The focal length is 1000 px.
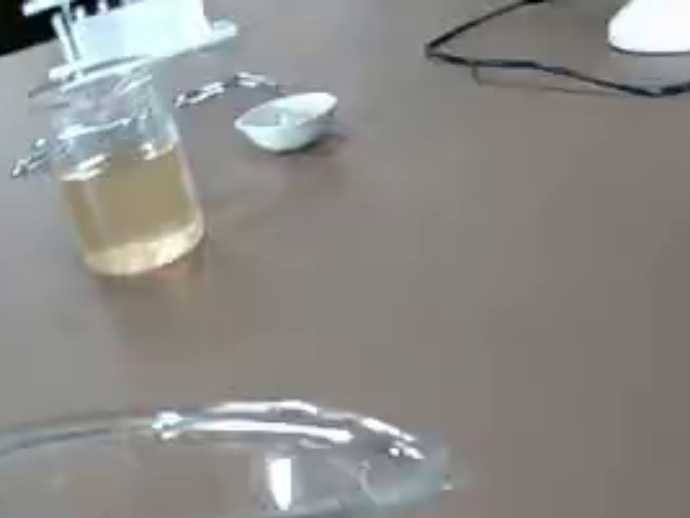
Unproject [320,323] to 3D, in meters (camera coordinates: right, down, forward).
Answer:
(-0.011, 0.028, 0.424)

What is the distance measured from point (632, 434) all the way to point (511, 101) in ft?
1.27

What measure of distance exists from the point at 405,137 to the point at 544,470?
0.38m

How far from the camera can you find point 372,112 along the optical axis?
0.72 m

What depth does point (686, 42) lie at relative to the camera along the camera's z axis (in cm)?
66.2

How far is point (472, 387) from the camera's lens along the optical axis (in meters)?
0.35

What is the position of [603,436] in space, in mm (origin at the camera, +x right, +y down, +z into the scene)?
(78, 55, 306)

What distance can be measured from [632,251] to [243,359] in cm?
16.6

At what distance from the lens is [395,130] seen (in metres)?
0.66

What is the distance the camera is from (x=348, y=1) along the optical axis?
119.4 centimetres

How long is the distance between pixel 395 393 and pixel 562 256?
0.375 feet

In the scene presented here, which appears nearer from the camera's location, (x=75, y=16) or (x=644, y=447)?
(x=644, y=447)

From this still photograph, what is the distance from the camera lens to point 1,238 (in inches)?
25.94

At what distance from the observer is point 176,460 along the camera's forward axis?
0.14 metres

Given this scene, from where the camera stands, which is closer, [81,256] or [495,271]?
[495,271]

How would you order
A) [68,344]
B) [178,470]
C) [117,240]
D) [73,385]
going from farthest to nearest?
[117,240]
[68,344]
[73,385]
[178,470]

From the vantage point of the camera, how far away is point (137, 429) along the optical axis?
0.14 metres

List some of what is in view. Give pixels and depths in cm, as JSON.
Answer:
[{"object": "white dish", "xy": [289, 119], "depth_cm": 68.1}]
